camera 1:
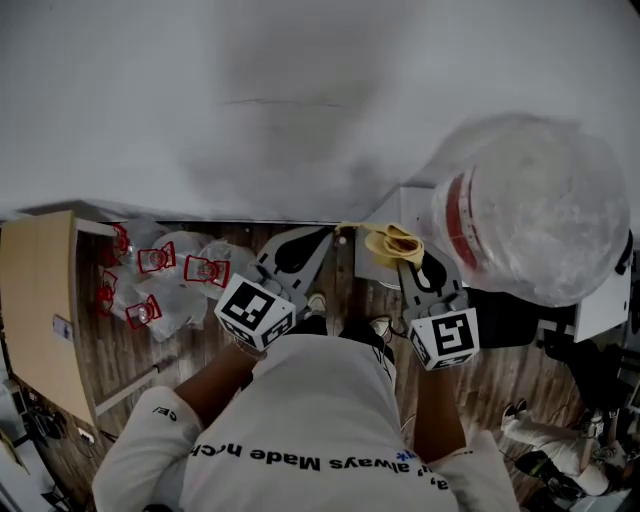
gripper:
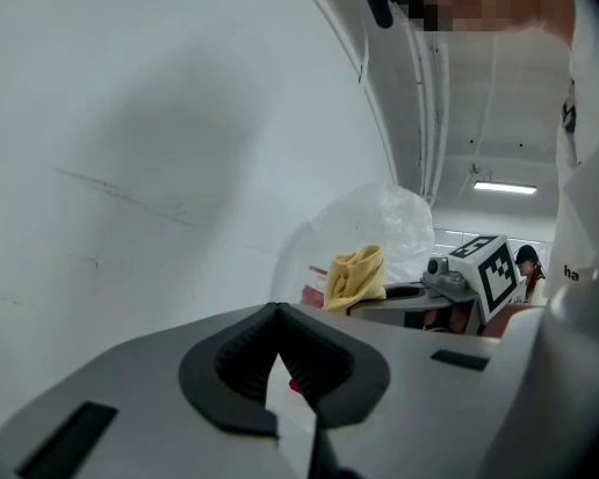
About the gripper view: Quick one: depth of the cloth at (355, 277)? 17.1 cm
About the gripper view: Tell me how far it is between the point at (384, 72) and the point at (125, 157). 236.1 cm
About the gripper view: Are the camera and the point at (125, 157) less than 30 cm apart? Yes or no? yes
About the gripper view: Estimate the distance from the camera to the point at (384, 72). 132.7 cm
